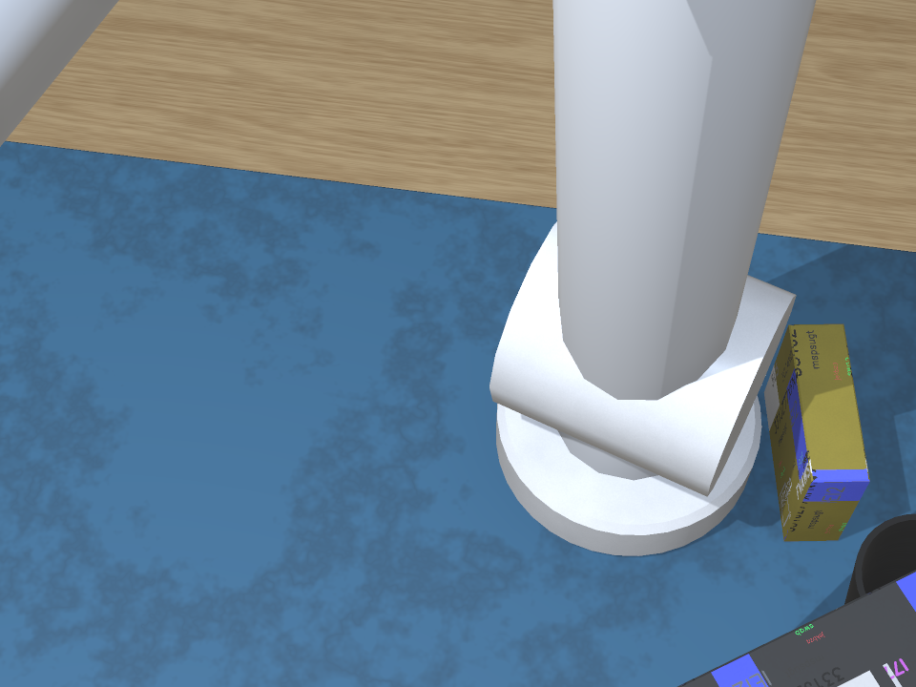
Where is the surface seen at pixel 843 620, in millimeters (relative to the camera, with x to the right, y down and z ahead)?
(118, 85, 481)

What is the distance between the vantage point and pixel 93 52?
211.1 centimetres

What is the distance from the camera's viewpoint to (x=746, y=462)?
0.798 meters

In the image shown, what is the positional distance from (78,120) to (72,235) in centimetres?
119.9

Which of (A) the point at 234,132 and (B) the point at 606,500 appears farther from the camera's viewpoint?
(A) the point at 234,132

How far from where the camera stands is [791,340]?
0.789m

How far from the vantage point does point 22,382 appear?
0.860 meters

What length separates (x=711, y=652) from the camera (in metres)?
0.784

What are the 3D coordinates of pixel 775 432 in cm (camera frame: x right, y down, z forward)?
(16.8, 4.7, 83.0)

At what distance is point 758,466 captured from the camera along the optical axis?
83.5 cm

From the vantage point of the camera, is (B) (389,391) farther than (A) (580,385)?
Yes

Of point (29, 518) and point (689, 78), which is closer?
point (689, 78)

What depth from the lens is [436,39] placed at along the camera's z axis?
83.59 inches

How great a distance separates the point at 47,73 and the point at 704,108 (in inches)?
11.88

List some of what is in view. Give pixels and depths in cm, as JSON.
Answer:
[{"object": "box", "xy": [815, 433], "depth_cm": 76.2}]

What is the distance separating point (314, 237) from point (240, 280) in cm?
5.0

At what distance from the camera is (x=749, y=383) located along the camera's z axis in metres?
0.696

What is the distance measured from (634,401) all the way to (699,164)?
223mm
